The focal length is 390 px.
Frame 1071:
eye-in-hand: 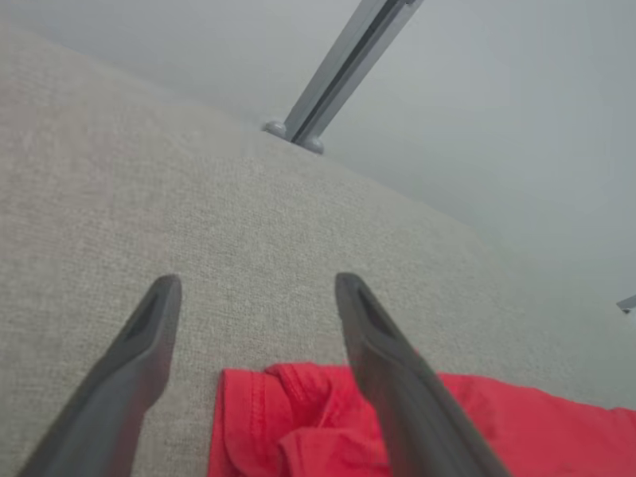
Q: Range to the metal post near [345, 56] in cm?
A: 58.2 centimeters
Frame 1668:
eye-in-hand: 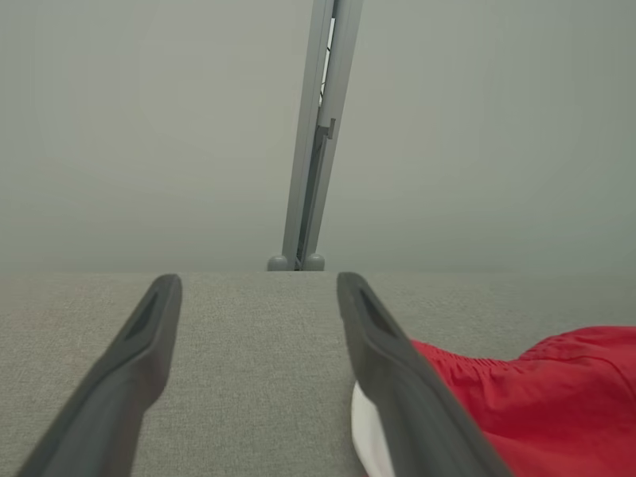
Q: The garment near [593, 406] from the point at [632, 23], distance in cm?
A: 76.3 centimeters
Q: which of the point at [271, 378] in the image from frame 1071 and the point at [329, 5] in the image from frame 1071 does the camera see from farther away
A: the point at [329, 5] in the image from frame 1071
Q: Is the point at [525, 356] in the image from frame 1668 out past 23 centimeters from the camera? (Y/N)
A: Y
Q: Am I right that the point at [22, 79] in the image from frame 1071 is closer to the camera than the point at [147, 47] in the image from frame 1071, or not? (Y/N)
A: Y
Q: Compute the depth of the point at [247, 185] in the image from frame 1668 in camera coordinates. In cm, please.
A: 68.1 centimeters
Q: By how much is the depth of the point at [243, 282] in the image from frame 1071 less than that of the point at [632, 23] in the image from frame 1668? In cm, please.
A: 51.5 centimeters
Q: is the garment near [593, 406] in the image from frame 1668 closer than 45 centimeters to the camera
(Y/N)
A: Y
